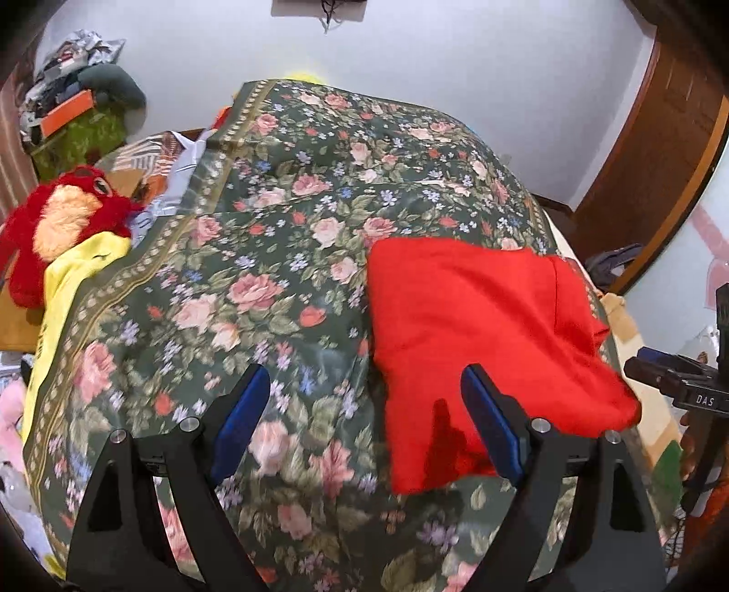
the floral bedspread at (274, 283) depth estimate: 320 mm.
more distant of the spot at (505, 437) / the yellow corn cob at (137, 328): No yellow corn cob in this image.
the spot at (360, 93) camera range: 1111 mm.
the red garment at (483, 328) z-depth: 186 mm.
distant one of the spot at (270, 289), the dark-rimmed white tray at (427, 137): Can't see any dark-rimmed white tray.
